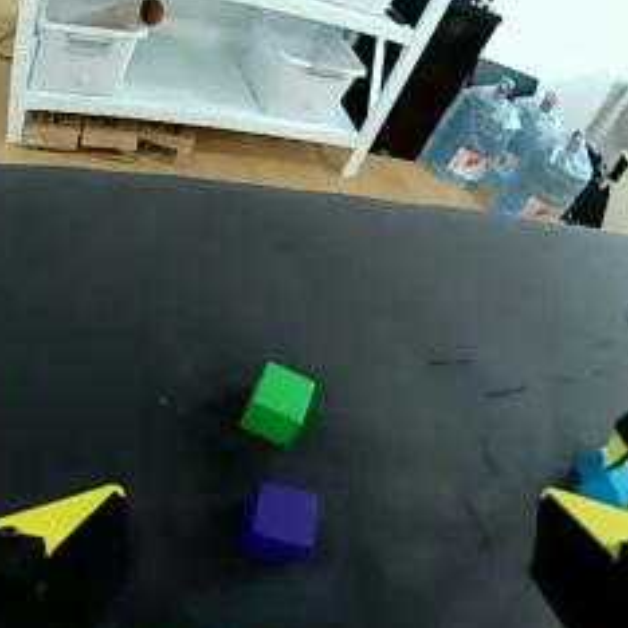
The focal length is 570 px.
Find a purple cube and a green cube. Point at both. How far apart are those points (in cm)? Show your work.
Purple cube: at (283, 521), depth ≈ 25.2 cm
Green cube: at (277, 403), depth ≈ 29.9 cm
Difference across the image ≈ 4.9 cm
Depth difference = 29.9 - 25.2 = 4.7 cm
Straight-line distance = sqrt(difference across the image^2 + depth difference^2) = sqrt(4.9^2 + 4.7^2) = 6.8 cm
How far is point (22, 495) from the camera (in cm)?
23.2
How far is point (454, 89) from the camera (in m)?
2.026
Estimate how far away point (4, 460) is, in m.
0.238
